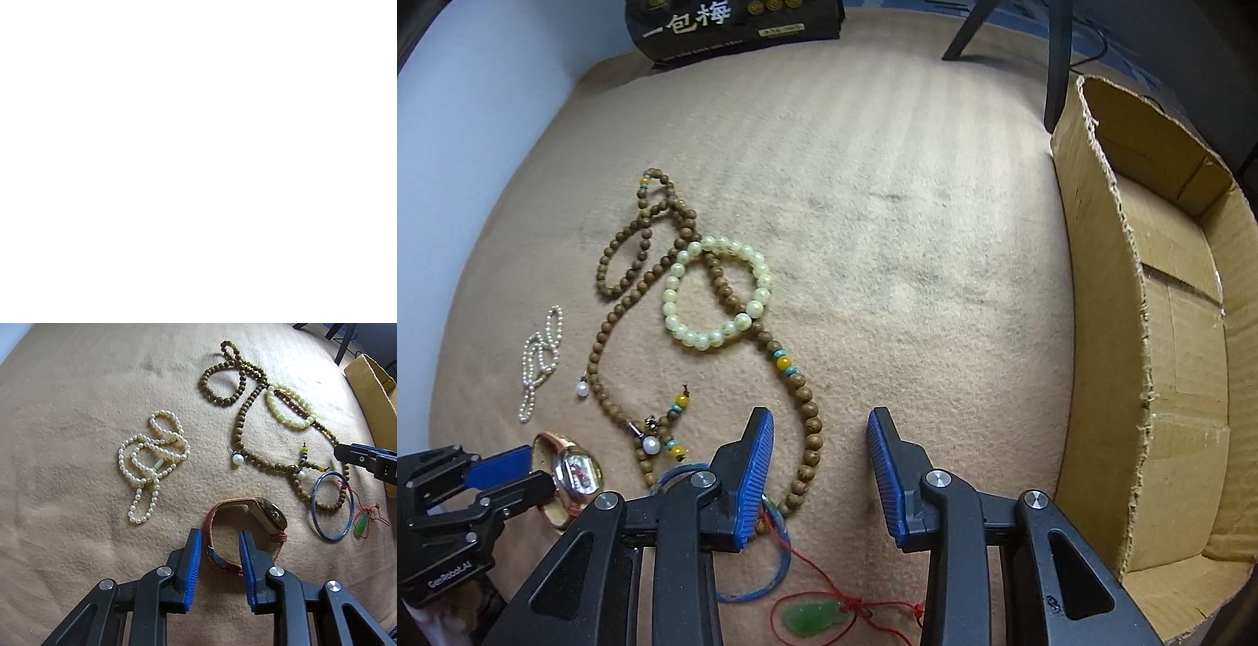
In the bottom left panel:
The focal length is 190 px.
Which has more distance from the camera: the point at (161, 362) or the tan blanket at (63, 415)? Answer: It's the point at (161, 362).
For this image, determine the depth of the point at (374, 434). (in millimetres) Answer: Close to 195 millimetres.
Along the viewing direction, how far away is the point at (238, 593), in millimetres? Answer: The point at (238, 593) sits about 126 millimetres away.
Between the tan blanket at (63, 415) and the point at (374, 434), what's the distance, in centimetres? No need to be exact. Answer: I get 41 centimetres.
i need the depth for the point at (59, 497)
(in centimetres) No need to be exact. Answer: About 13 centimetres.
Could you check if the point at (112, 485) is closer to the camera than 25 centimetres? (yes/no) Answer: Yes
